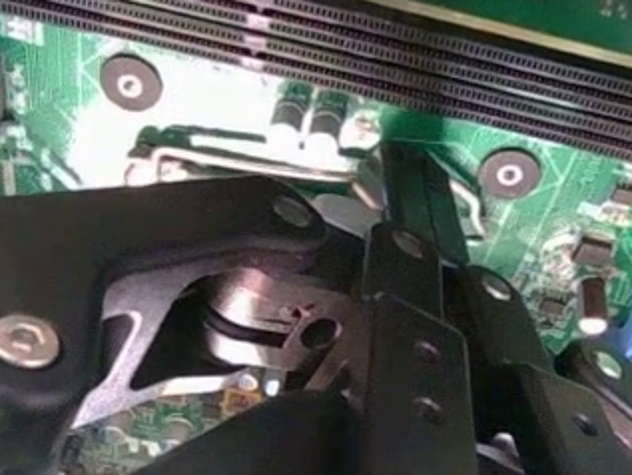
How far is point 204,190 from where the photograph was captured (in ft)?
0.37

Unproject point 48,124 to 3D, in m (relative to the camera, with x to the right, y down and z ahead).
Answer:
(-0.054, -0.023, 0.160)

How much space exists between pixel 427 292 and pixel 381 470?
4.2 centimetres

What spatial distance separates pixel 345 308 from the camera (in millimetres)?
113

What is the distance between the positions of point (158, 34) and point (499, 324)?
0.245 ft

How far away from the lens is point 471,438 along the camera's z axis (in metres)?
0.08

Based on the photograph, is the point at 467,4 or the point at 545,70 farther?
the point at 545,70

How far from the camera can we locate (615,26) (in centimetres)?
10.0

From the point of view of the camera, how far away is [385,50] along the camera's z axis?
13.2 cm

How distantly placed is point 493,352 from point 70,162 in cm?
10.0

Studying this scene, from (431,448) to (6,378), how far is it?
0.132ft

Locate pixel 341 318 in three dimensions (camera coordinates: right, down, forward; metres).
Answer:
(0.004, 0.011, 0.112)

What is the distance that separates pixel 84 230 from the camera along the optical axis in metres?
0.09

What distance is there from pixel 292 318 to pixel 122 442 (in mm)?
137

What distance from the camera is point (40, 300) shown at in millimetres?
79

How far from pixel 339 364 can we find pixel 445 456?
0.076ft

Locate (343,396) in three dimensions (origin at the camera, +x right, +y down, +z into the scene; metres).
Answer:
(0.003, 0.018, 0.091)

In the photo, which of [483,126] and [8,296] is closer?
[8,296]

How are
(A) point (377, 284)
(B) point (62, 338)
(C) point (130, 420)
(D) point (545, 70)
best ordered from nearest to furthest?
(B) point (62, 338), (A) point (377, 284), (D) point (545, 70), (C) point (130, 420)

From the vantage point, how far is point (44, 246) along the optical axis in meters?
0.09

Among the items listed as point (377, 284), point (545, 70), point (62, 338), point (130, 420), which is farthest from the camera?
point (130, 420)

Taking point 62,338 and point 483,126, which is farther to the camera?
point 483,126

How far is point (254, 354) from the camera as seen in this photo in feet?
0.37
